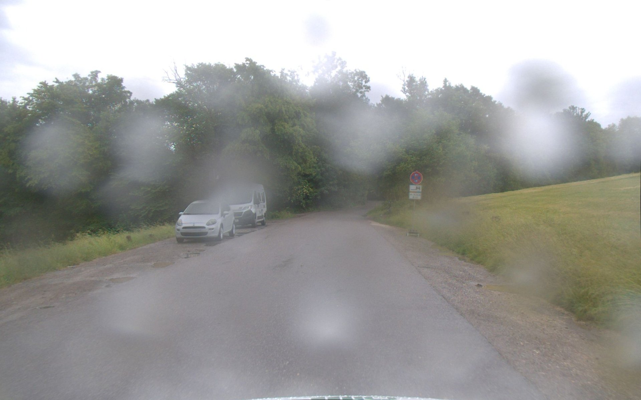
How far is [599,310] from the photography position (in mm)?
7751

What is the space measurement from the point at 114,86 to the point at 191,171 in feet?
47.7

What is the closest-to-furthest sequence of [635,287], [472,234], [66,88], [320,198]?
[635,287], [472,234], [66,88], [320,198]

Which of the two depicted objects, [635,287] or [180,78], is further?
[180,78]

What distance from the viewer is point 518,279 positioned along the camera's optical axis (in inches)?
448

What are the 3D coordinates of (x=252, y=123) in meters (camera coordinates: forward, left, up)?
(47.03, 6.40, 6.10)

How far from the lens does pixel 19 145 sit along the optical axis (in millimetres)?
47971

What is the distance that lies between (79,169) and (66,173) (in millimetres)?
1123

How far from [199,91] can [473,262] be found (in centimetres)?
3844

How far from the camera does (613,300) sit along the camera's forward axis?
767 centimetres

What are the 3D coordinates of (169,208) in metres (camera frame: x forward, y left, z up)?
(48.17, 13.97, -1.00)

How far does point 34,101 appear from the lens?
1932 inches

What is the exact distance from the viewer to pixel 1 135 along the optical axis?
48.8m

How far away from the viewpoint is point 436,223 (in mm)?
24159

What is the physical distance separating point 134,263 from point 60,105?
41.8m

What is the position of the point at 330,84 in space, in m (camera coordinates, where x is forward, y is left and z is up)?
(68.43, -0.56, 13.62)

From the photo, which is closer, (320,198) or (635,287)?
(635,287)

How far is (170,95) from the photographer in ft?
163

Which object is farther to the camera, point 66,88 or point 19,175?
point 66,88

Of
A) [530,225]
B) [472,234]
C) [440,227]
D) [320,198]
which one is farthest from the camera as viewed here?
[320,198]

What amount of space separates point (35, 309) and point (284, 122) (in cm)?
3922

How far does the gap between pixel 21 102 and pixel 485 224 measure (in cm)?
4803

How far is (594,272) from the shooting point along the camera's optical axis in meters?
8.20
